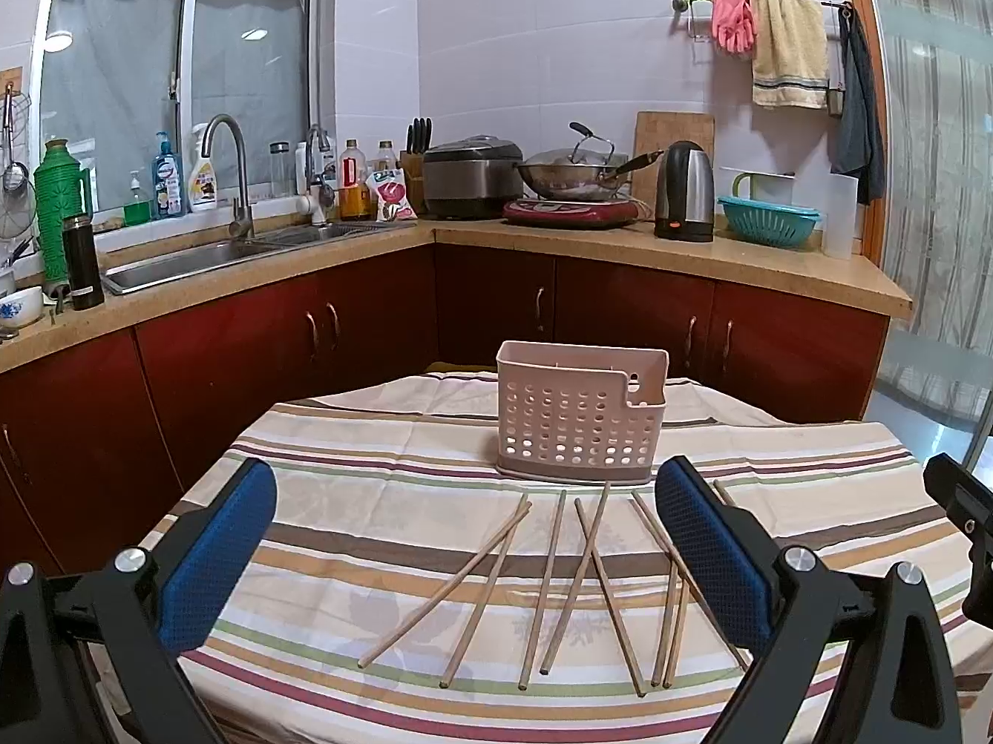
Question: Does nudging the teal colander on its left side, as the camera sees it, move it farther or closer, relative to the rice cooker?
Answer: farther

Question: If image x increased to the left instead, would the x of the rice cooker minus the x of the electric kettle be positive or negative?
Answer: positive

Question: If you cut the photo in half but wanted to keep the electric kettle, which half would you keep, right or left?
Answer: right

